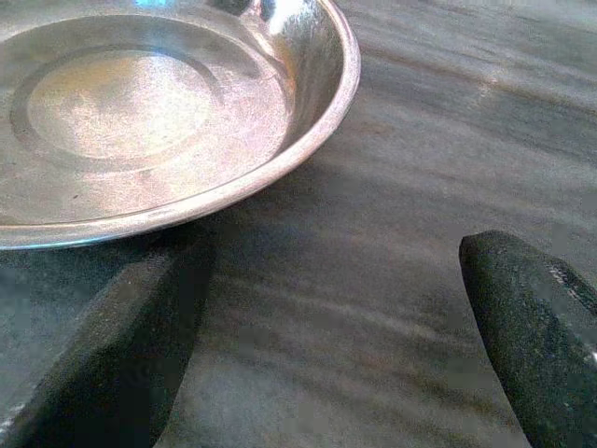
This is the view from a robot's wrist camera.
**Question:** What's the camera's distance to the spot at pixel (266, 151)?
1) 28 mm
2) 120 mm
3) 58 mm
**Answer:** 2)

**Question:** how much behind the spot at pixel (178, 424) is the spot at pixel (163, 54)
1) 69 mm
2) 133 mm
**Answer:** 1)

**Question:** What's the depth to the spot at pixel (79, 278)?
1) 92 mm
2) 56 mm
**Answer:** 1)

